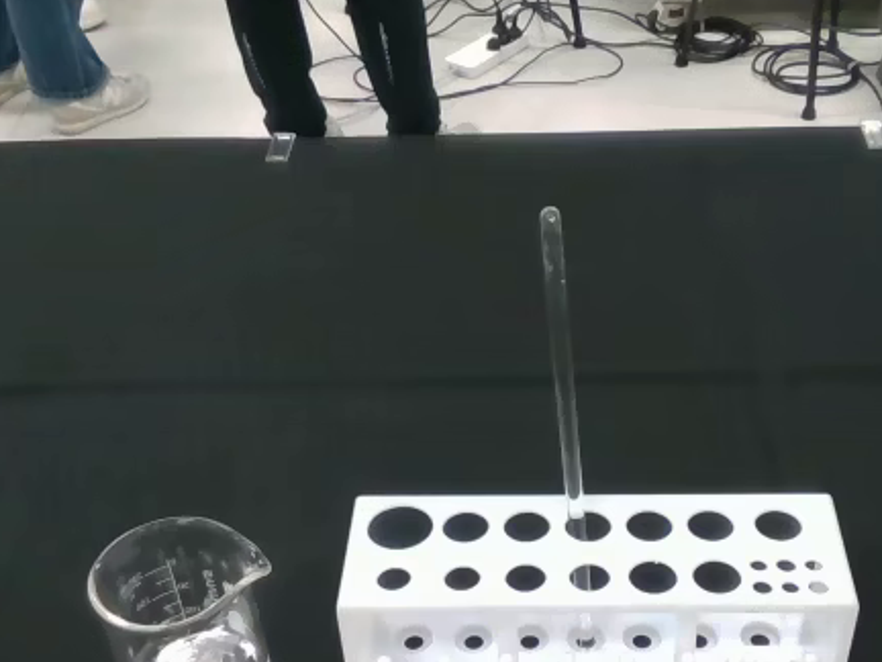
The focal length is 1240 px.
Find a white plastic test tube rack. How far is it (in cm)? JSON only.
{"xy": [697, 660], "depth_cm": 56.5}
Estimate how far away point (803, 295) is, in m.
0.878
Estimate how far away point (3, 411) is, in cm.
78.4
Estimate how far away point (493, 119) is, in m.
2.723
